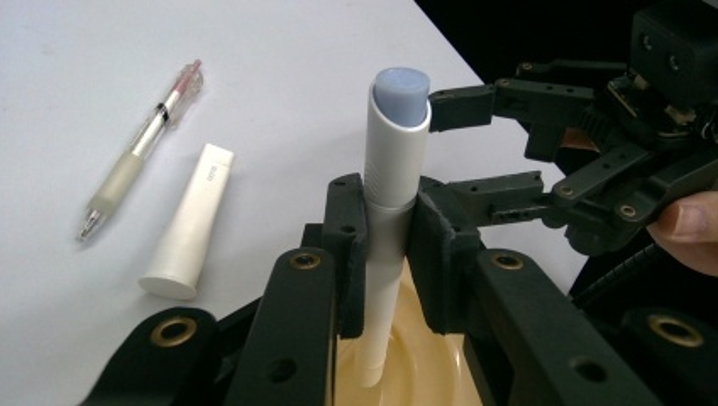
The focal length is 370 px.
What's the distance from my viewpoint to pixel (679, 48)? Tell me briefly.

Looks like 146 mm.

i need the depth for pixel (224, 242)
Answer in a sentence.

That's 217 mm.

From the camera, how far is pixel (126, 298)? Tell me briefly.

180 mm or so.

I'd like the distance from the camera to pixel (459, 22). Answer in a sentence.

Its depth is about 642 mm.

How far is pixel (459, 22) to pixel (126, 298)? Tell me briefly.

Estimated: 656 mm.

Of pixel (459, 92) and pixel (434, 384), which one is farther from the camera? Tell me briefly.

Farther: pixel (459, 92)

Tell me the distance between the camera and pixel (217, 151). Answer in a sentence.

The depth is 221 mm.

